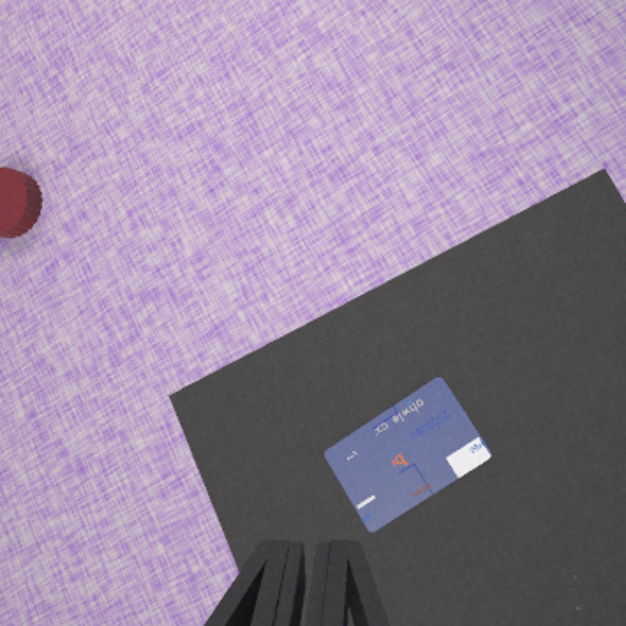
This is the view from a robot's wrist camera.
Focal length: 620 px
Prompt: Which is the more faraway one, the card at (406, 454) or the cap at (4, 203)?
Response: the cap

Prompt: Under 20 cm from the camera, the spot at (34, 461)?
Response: no

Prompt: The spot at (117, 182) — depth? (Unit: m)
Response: about 0.435 m

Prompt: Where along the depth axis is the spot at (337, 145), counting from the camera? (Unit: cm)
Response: about 38.5 cm

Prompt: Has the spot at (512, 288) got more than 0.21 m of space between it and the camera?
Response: yes

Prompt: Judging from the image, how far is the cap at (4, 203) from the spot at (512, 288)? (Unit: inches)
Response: about 13.6 in

